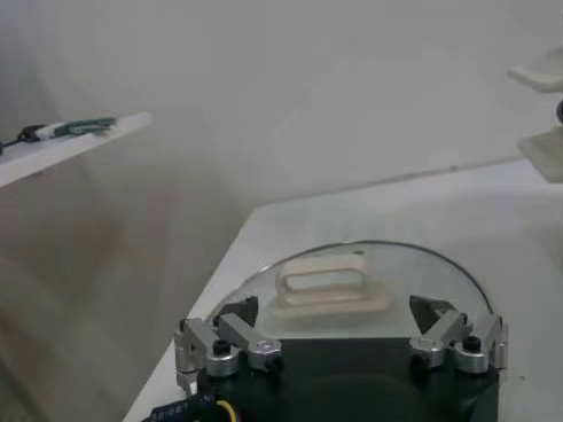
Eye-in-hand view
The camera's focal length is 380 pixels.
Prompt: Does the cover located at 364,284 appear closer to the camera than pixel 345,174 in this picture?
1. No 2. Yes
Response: 2

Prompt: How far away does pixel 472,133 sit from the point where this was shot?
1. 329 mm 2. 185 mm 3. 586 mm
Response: 3

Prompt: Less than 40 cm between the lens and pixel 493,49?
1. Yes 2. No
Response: 2

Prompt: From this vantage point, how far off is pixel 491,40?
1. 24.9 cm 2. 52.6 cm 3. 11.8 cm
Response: 2

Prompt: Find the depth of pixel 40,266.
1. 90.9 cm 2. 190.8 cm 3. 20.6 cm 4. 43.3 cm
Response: 1

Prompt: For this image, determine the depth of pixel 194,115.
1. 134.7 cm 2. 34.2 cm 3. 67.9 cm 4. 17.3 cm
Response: 3

